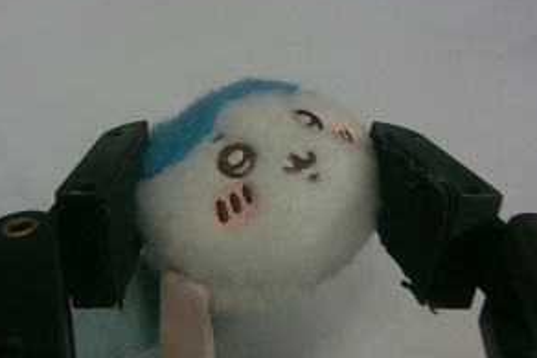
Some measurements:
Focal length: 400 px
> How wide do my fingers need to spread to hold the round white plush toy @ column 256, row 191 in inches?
2.0 inches
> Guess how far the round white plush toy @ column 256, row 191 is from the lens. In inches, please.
2.8 inches
